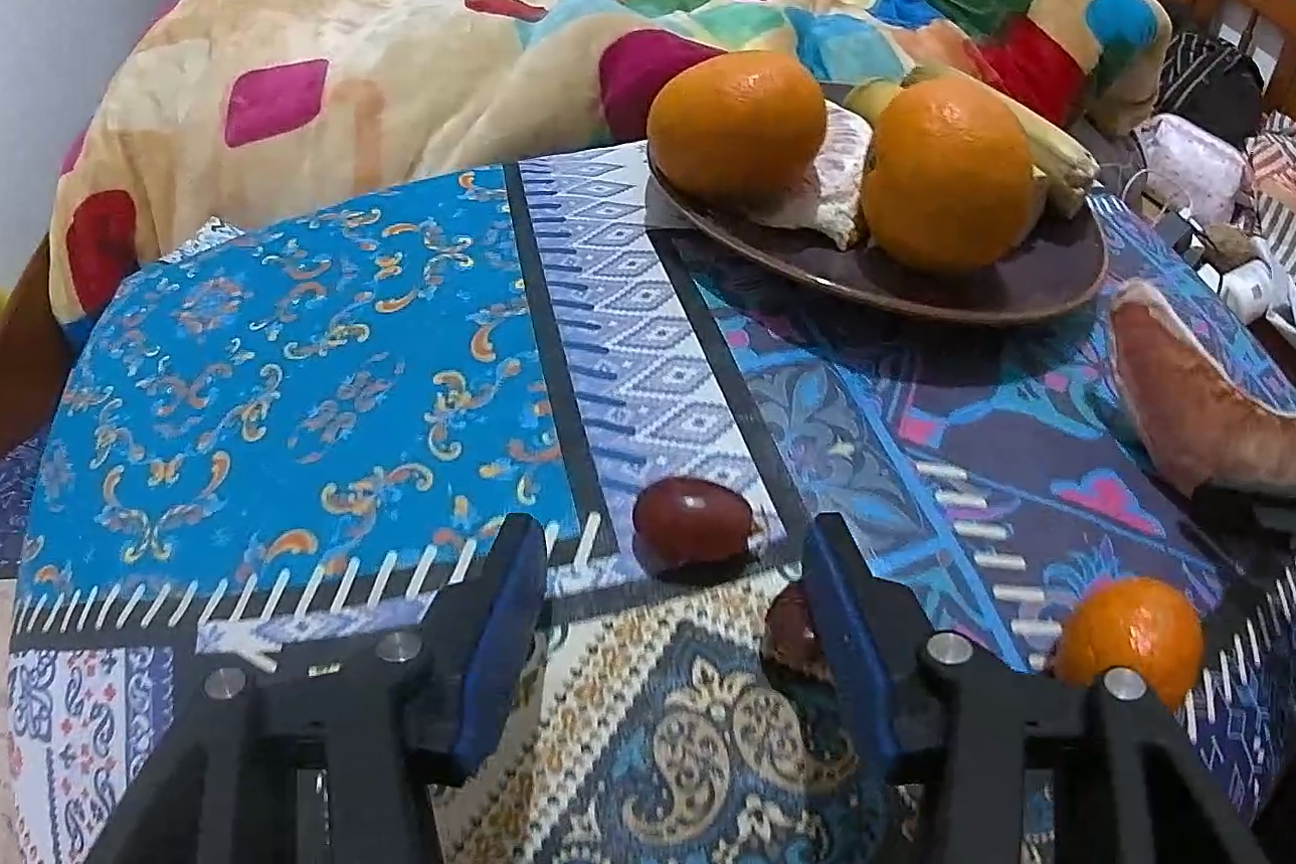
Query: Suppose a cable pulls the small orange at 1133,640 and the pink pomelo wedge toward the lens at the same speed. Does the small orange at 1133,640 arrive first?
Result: yes
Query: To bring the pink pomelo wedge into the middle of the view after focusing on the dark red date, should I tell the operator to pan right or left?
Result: right
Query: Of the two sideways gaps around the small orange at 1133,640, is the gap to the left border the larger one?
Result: yes
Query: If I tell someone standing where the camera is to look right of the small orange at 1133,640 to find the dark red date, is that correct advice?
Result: no
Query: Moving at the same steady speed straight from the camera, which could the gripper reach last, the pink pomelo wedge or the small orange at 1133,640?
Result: the pink pomelo wedge
